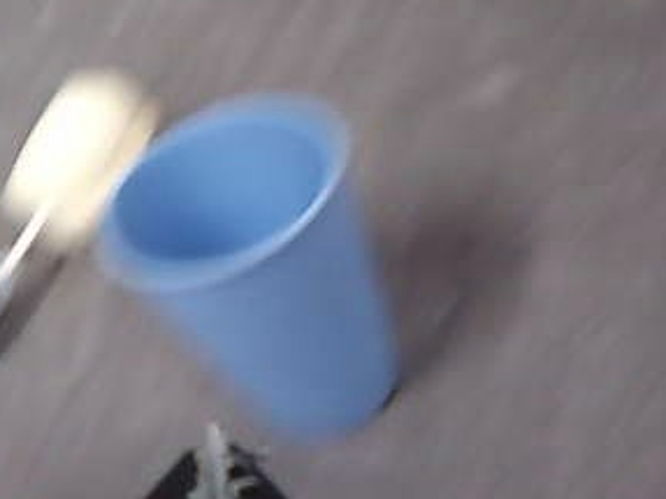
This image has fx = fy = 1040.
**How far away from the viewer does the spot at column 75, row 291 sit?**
48.6 cm.

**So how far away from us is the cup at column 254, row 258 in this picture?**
29.9 cm.

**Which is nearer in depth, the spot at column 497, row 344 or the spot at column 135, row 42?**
The spot at column 497, row 344.

